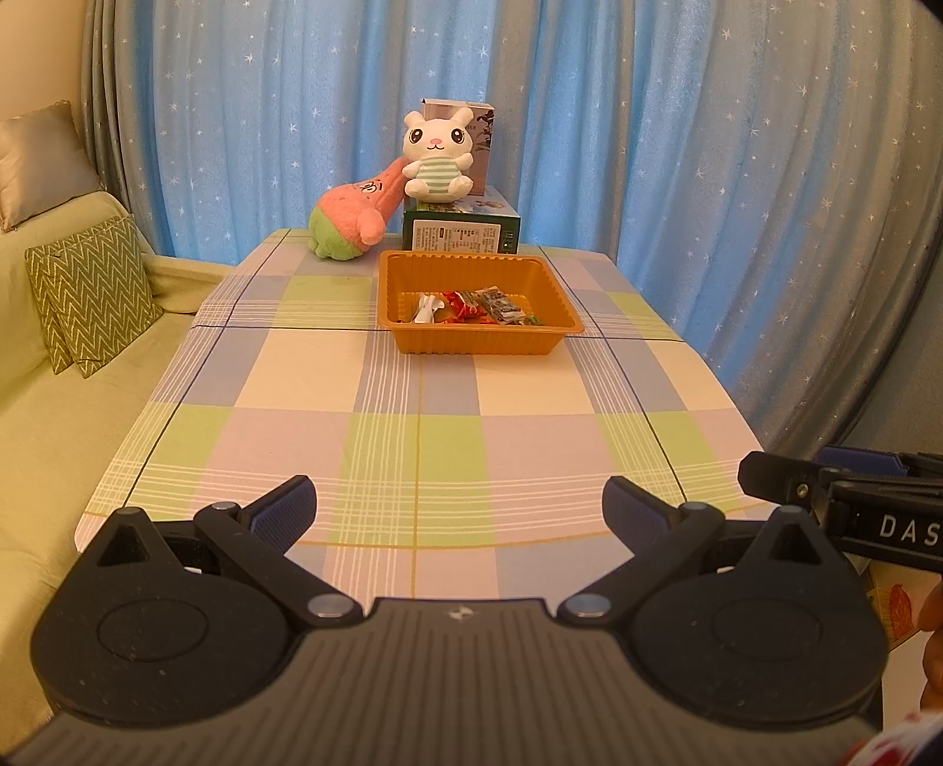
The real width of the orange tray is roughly 274 mm.
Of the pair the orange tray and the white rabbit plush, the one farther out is the white rabbit plush.
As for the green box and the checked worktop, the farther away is the green box.
